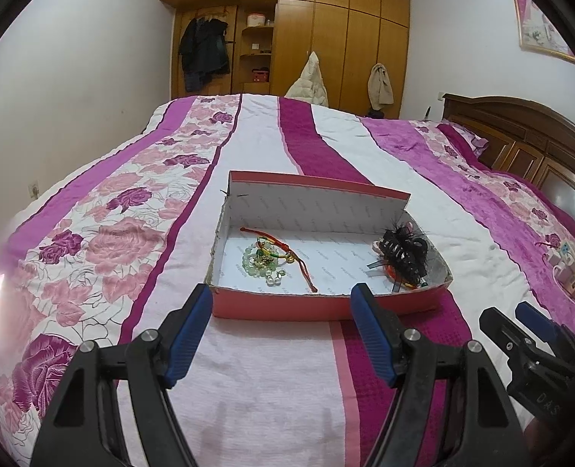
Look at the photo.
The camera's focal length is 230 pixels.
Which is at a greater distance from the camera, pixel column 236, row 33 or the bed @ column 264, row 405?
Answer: pixel column 236, row 33
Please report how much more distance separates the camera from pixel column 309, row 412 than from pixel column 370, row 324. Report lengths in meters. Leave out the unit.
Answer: 0.060
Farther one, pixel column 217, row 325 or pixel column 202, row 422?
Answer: pixel column 217, row 325
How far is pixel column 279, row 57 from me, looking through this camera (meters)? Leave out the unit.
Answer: 1.979
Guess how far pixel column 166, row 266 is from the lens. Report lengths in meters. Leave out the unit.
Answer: 0.258
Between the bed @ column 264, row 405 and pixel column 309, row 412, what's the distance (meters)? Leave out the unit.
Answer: 0.037
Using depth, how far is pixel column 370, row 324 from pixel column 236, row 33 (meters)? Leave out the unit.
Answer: 3.317
